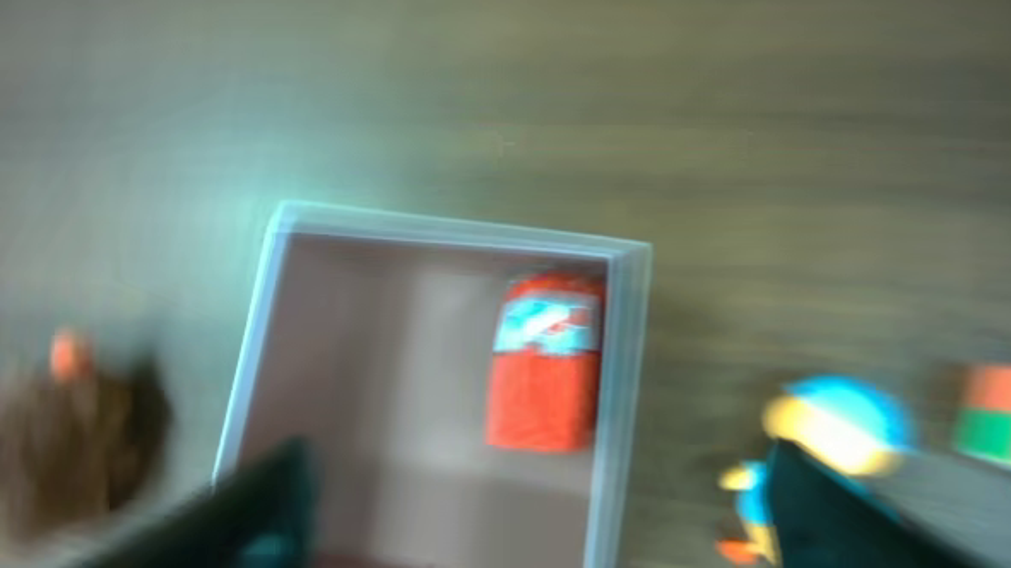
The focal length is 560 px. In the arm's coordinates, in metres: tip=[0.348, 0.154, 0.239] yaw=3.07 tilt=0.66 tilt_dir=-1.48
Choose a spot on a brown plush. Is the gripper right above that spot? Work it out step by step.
Brown plush: at (81, 438)
Going straight down, the gripper lands at: (592, 410)
Error right in the image ≈ -0.322 m
Error up in the image ≈ -0.023 m
Image right, in the arm's axes = (cos(yaw), sin(yaw)) = (cos(3.07), sin(3.07)) = (-0.997, 0.072)
Image up, in the arm's axes = (-sin(yaw), cos(yaw)) = (-0.072, -0.997)
Move = error right × image right + error up × image up = -0.322 × (-0.997, 0.072) + (-0.023) × (-0.072, -0.997) = (0.323, 0.000) m
Target = tip + move = (0.348, 0.154) + (0.323, 0.000) = (0.671, 0.154) m
Length of the move = √(0.323² + 0.000²) = 0.323 m
Lined up (within 0.02 m)? 0.323 ≥ 0.02, so no
